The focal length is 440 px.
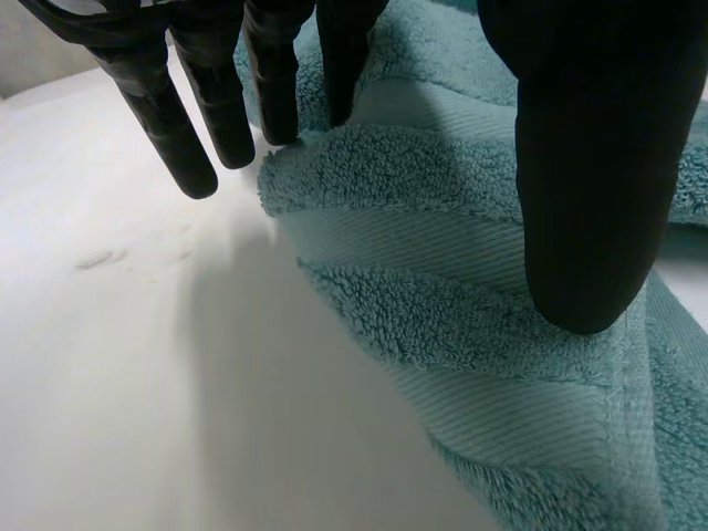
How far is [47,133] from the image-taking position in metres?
0.410

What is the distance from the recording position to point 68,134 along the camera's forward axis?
0.393 m

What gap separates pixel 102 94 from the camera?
0.491 m

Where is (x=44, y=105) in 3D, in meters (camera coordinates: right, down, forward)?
(-0.366, -0.193, 0.508)

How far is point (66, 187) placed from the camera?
0.948ft

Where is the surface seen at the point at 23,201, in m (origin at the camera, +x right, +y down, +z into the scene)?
(-0.223, -0.045, 0.289)

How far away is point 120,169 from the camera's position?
29.4 cm

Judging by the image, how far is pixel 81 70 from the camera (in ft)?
2.134

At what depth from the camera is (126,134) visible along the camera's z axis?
14.12 inches

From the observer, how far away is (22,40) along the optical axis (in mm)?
614

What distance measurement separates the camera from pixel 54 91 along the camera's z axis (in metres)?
0.582
